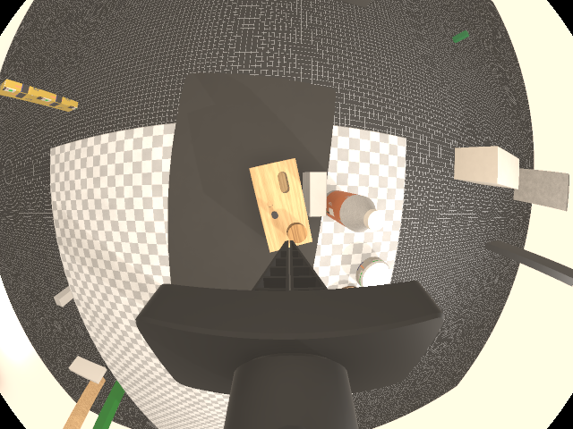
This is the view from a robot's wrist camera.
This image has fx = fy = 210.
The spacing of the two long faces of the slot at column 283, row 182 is 0.016 meters.
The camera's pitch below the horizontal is 77 degrees.
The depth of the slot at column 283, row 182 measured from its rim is 0.025 meters.
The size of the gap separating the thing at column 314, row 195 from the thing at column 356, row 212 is 0.011 meters.
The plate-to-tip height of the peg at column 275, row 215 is 0.014 meters.
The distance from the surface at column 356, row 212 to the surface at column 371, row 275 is 0.232 meters.
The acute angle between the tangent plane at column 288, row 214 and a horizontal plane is 0 degrees.
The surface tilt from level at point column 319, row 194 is 0 degrees.
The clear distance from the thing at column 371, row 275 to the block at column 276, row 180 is 0.168 meters.
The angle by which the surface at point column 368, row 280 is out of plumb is 90 degrees.
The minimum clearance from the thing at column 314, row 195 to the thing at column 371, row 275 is 0.177 meters.
